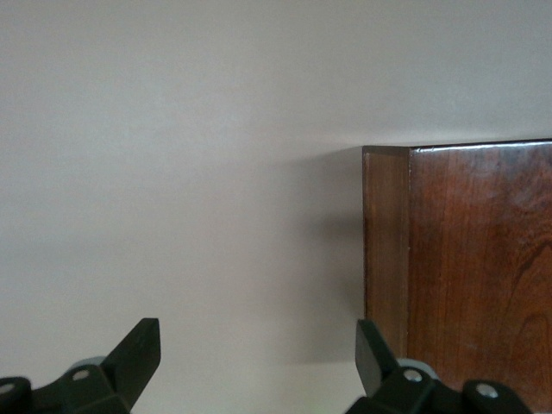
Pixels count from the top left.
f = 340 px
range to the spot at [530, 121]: 55 cm
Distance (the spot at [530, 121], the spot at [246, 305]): 59 cm
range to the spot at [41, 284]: 62 cm
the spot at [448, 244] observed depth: 38 cm
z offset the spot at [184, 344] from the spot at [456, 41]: 11 cm
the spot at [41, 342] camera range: 64 cm
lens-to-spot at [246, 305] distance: 62 cm
